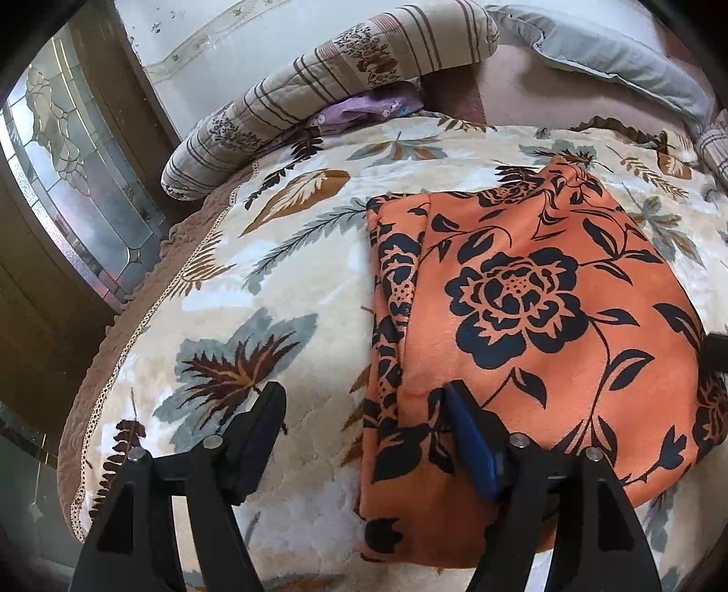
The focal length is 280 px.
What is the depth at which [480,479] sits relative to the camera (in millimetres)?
68

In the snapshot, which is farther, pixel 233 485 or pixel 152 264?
pixel 152 264

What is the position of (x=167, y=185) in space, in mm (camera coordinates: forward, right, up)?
(496, -469, 307)

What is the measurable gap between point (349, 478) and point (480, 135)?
51.5cm

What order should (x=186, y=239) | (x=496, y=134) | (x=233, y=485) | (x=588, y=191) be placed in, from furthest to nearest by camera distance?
(x=186, y=239)
(x=496, y=134)
(x=588, y=191)
(x=233, y=485)

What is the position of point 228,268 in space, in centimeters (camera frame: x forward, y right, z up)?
(31.2, -16.5, 5.5)

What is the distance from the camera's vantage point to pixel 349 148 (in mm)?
429

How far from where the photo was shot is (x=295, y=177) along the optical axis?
0.41m

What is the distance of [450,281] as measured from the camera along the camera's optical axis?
0.452 ft

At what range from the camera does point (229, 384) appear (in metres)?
0.19

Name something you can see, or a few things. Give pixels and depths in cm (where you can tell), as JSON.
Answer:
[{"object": "glass door", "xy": [68, 182]}, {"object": "grey pillow", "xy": [614, 54]}, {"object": "striped rolled quilt", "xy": [327, 86], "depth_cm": 34.9}, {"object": "purple garment", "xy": [359, 109], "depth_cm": 39.4}, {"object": "cream leaf-print blanket", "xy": [273, 282], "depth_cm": 26.2}]

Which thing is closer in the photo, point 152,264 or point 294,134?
point 294,134

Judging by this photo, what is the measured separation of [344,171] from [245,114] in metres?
0.23

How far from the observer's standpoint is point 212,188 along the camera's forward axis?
54.4 cm

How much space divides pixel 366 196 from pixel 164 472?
328 mm

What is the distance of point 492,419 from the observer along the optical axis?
0.08 m

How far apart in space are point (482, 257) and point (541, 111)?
20.44 inches

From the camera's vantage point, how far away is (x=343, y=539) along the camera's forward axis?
0.357 feet
